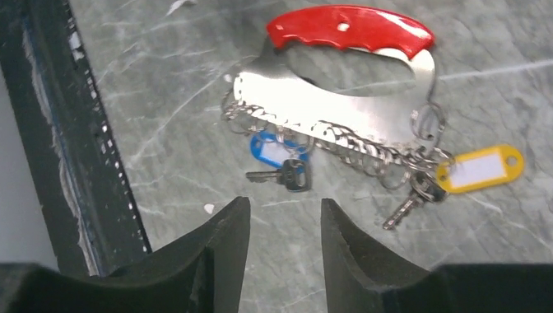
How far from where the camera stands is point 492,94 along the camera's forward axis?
0.682ft

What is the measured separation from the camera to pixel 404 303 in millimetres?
42

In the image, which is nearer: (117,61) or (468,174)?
(468,174)

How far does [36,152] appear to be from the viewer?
0.389m

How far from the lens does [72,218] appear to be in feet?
1.188

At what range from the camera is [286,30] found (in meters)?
0.257

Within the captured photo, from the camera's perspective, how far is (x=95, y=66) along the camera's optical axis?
0.361 metres

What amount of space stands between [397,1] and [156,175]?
9.40 inches

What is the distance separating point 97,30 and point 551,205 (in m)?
0.403

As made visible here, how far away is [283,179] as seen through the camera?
0.264 meters

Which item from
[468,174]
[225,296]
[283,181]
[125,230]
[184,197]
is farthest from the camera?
[125,230]

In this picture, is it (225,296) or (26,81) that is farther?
(26,81)

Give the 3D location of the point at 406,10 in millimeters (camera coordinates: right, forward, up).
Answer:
(86, 231, 96)

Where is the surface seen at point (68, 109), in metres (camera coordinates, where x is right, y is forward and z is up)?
(-0.210, 0.373, 0.047)

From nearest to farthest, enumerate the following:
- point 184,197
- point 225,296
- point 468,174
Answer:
point 225,296 → point 468,174 → point 184,197

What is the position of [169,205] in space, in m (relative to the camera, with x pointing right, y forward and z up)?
(-0.093, 0.314, -0.043)

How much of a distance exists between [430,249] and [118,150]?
0.283 m

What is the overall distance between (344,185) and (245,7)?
0.528 feet

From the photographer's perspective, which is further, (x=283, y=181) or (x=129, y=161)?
(x=129, y=161)

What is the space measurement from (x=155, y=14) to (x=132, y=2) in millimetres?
33

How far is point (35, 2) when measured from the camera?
0.403 m

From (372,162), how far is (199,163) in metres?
0.143

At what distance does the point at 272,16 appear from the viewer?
27.5 centimetres
